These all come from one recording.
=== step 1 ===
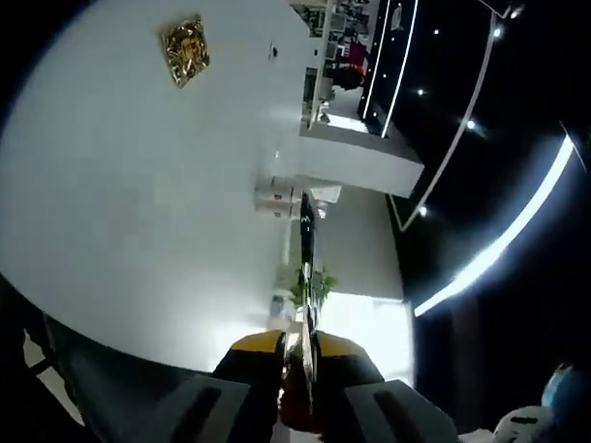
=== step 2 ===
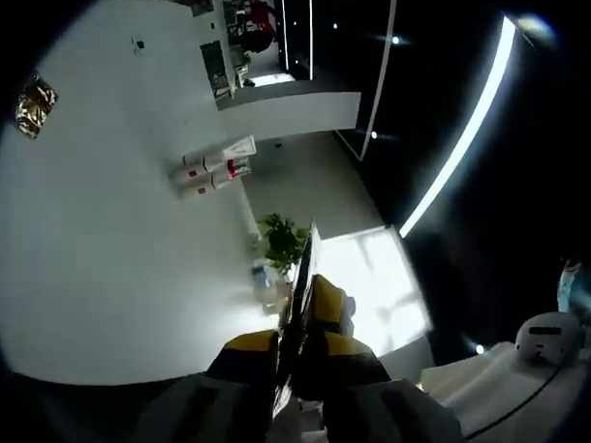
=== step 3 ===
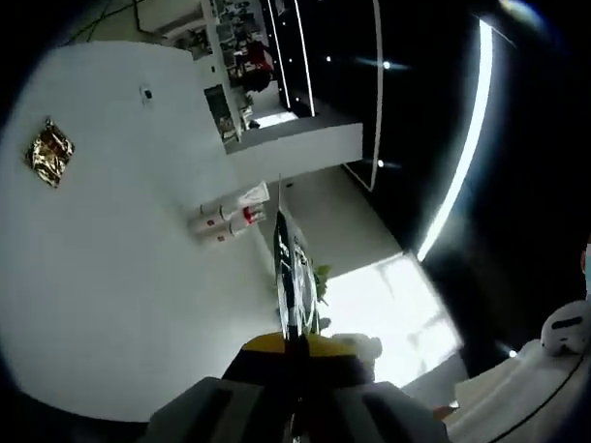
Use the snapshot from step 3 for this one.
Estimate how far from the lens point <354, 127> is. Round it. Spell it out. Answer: two hundred seventy-five centimetres
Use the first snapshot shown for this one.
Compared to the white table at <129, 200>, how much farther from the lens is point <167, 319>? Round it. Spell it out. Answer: five centimetres
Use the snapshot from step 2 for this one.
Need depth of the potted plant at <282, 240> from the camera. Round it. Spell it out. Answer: one hundred twenty-two centimetres
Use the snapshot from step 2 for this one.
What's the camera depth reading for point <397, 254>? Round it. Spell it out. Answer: two hundred seventy-five centimetres
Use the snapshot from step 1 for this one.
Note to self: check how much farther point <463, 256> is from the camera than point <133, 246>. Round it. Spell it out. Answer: one hundred eighty-two centimetres
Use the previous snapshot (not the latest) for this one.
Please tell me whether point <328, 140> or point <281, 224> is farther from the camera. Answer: point <328, 140>
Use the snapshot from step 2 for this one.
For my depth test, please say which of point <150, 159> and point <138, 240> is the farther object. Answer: point <150, 159>
